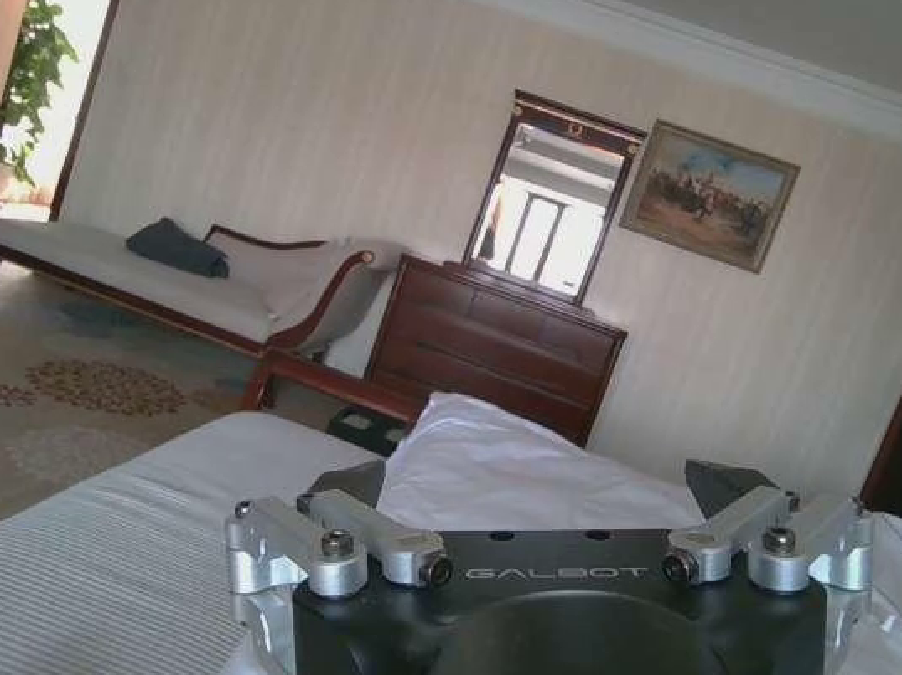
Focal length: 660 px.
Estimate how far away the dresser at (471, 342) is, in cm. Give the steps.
Actual size: about 114.0 cm
Opposite edges: (385, 314), (606, 388)
Apparent size = sqrt((606 - 385)^2 + (388 - 314)^2) = 233 px
Distance from the camera = focal length * actual size / apparent size = 660 * 114.0 / 233 = 322.9 cm
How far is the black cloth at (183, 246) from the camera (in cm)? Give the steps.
Actual size: about 46.1 cm
Opposite edges: (138, 232), (227, 261)
Apparent size = sqrt((227 - 138)^2 + (261 - 232)^2) = 94 px
Distance from the camera = focal length * actual size / apparent size = 660 * 46.1 / 94 = 323.7 cm
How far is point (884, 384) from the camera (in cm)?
354.7
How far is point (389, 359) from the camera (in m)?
3.28
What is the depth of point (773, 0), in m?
2.92
